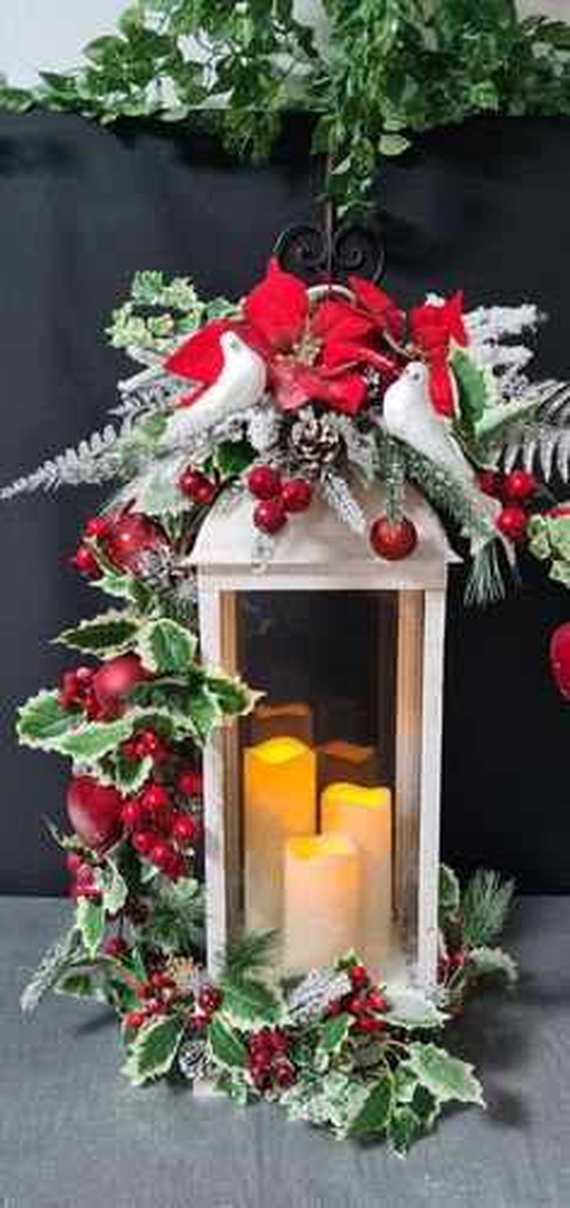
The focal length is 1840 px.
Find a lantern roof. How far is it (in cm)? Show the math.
Position in the image: (322, 549)
Endpoints: (194, 549), (450, 547)
Size in pixels = √((450 - 194)² + (549 - 547)²) = 256 px
Real size ≈ 21.7 cm
Depth = focal length × real size / size in pixels = 1840 × 21.7 / 256 = 156.0 cm
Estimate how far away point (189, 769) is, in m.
1.642
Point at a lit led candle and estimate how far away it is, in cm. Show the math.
Position in the image: (274, 820)
Endpoints: (259, 926), (286, 738)
Size in pixels = √((286 - 259)² + (926 - 738)²) = 190 px
Real size ≈ 17.2 cm
Depth = focal length × real size / size in pixels = 1840 × 17.2 / 190 = 166.6 cm
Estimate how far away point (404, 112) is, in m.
1.823
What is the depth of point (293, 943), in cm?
167.0
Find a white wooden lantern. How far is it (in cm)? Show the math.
Position in the image: (339, 692)
Endpoints: (320, 503), (329, 957)
Size in pixels = √((329 - 320)² + (957 - 503)²) = 454 px
Real size ≈ 40.6 cm
Depth = focal length × real size / size in pixels = 1840 × 40.6 / 454 = 164.5 cm
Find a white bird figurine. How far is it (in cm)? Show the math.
Position in the image: (435, 440)
Endpoints: (397, 382), (513, 561)
Size in pixels = √((513 - 397)² + (561 - 382)²) = 213 px
Real size ≈ 17.5 cm
Depth = focal length × real size / size in pixels = 1840 × 17.5 / 213 = 151.2 cm
